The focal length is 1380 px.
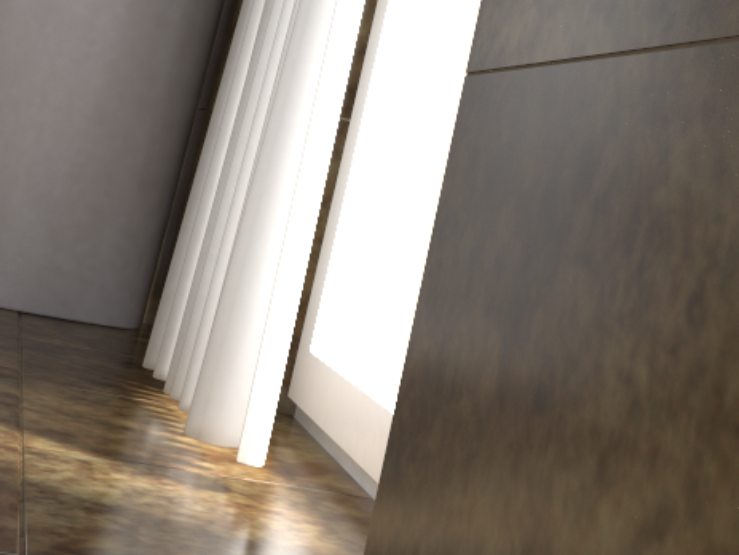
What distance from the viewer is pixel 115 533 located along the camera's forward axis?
41.7 inches

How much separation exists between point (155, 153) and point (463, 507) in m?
1.47

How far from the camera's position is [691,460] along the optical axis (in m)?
0.55

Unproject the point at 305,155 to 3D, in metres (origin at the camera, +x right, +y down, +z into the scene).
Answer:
(-0.06, -0.11, 1.24)

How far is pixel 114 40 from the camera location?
208 cm

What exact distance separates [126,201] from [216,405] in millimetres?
951

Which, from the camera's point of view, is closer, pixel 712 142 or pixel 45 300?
pixel 712 142

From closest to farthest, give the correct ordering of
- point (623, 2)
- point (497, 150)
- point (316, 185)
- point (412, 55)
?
1. point (623, 2)
2. point (497, 150)
3. point (316, 185)
4. point (412, 55)

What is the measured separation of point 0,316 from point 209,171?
0.63 meters

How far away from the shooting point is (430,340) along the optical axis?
0.89 meters

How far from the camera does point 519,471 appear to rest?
72 cm

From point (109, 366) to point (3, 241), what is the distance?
1.34 ft

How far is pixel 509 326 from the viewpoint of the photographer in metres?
0.77

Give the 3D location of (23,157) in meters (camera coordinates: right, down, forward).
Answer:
(-0.51, -0.18, 2.10)

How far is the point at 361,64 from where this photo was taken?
173cm

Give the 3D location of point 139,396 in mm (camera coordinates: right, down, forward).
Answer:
(-257, 126, 1659)

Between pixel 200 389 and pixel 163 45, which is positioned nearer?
pixel 200 389

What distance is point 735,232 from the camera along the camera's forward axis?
55 cm

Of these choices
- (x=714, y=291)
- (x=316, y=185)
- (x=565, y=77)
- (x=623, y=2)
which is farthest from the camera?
(x=316, y=185)

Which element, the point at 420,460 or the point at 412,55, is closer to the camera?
the point at 420,460

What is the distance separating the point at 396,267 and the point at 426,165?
13 centimetres

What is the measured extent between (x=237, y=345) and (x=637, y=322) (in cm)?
70

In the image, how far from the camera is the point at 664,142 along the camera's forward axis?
0.62m
